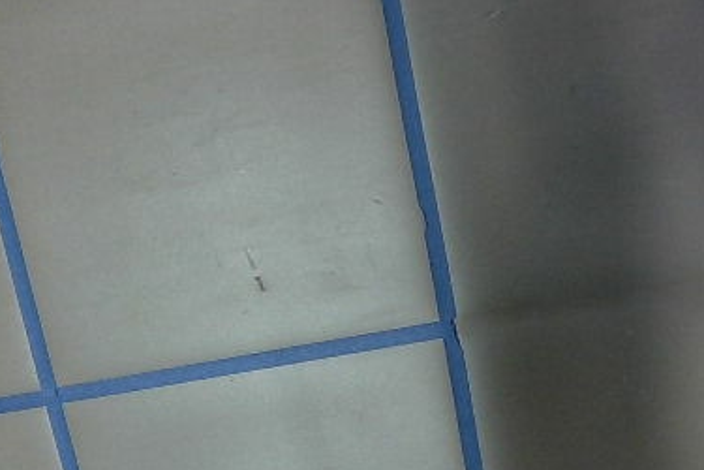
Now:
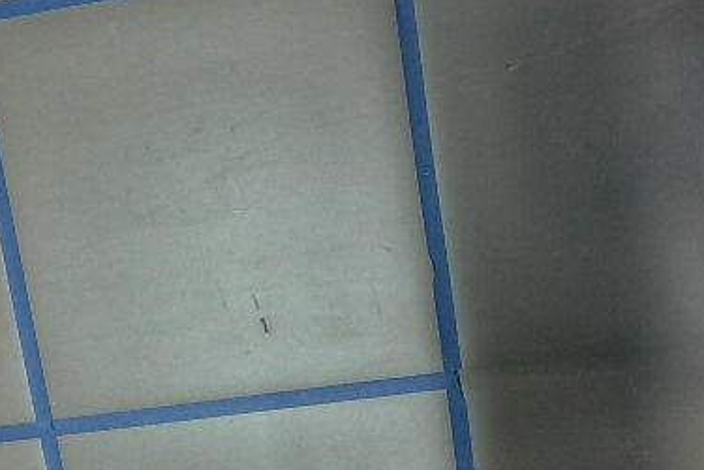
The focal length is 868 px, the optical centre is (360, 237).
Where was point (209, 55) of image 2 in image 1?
[192, 17]
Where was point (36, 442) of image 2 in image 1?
[42, 411]
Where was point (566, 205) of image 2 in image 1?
[553, 149]
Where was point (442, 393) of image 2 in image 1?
[438, 342]
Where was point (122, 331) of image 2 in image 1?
[121, 297]
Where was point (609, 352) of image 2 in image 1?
[602, 294]
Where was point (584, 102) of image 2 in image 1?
[567, 45]
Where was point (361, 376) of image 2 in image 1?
[358, 330]
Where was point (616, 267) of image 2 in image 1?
[606, 209]
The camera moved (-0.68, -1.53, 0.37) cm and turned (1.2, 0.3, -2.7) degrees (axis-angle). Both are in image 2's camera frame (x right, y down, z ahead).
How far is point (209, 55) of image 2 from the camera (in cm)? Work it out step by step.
In image 1: (192, 17)
Lens distortion: small
Without the rotation = (192, 17) rotated by (-1.2, -0.3, 2.7) degrees = (198, 28)
Parallax in y = 28 - 55 = -27 px
Pixels from centre = 28 - 237 = -209 px
Depth = (focal length * move down - pixels from centre * move ahead) / parallax = (868 * (-1.53) - (-209) * 0.37) / (-27) = (-1328.04 - (-77.33)) / (-27) = -1250.71 / (-27) = 46.3 cm
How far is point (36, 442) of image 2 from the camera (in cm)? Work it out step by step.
In image 1: (42, 411)
Lens distortion: small
Without the rotation = (42, 411) rotated by (-1.2, -0.3, 2.7) degrees = (27, 415)
Parallax in y = 415 - 442 = -27 px
Pixels from centre = 415 - 237 = 178 px
Depth = (focal length * move down - pixels from centre * move ahead) / parallax = (868 * (-1.53) - 178 * 0.37) / (-27) = (-1328.04 - 65.86) / (-27) = -1393.9 / (-27) = 51.6 cm
